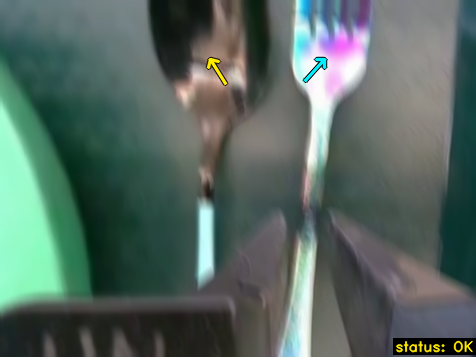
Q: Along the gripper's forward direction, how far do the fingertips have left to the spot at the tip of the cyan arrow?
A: The spot at the tip of the cyan arrow: 17 millimetres.
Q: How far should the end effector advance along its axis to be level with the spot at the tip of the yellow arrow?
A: About 21 millimetres along the axis.
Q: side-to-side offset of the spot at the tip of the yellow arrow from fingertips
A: From here, 35 millimetres to the left.
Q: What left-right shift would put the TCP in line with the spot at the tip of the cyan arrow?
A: Approximately 3 millimetres to the right.
